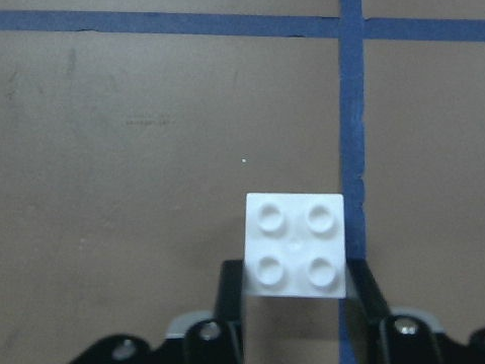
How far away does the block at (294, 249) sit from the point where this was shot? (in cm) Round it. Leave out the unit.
15
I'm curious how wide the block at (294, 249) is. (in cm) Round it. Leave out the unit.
3
